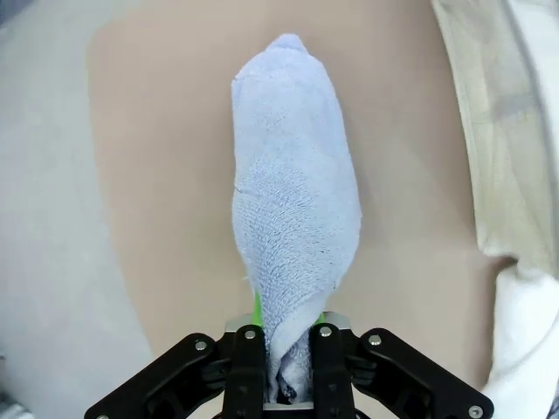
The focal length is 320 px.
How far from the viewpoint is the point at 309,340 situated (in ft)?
0.359

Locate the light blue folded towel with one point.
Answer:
(292, 218)

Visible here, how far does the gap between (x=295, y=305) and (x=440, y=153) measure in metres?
0.232

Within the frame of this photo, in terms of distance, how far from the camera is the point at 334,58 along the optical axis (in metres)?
0.267

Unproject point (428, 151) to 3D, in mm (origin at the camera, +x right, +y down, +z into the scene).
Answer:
(141, -58, 271)

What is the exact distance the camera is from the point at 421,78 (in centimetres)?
25.9

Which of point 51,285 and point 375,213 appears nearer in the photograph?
point 375,213

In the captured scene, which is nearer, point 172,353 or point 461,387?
point 461,387

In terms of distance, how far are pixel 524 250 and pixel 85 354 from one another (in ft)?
1.818

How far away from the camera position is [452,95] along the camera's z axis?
0.258m

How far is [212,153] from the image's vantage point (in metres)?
0.299

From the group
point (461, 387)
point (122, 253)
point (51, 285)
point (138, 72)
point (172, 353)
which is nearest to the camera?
point (461, 387)

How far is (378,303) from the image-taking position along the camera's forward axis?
306 mm

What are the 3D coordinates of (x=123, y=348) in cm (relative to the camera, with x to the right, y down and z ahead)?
(-20.9, 18.4, 36.5)

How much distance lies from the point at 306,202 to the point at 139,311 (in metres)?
0.301

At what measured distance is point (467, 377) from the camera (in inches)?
12.22

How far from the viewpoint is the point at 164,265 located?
12.99 inches

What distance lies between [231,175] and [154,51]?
160 millimetres
